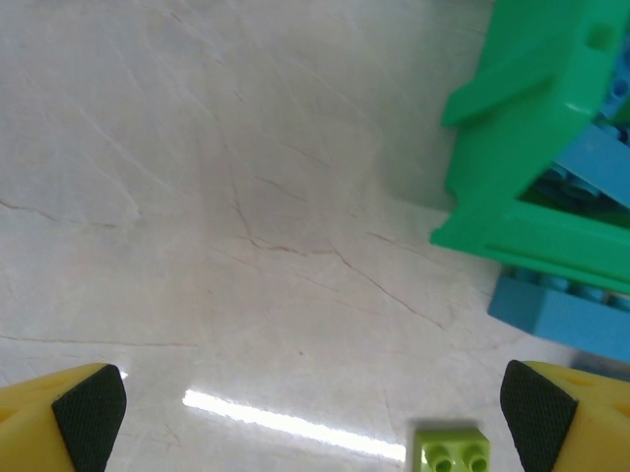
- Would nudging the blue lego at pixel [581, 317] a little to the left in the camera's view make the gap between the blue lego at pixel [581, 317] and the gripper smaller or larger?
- Smaller
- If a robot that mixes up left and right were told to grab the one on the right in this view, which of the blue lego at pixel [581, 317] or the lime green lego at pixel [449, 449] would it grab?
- The lime green lego
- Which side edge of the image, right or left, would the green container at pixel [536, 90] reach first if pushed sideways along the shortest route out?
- Right
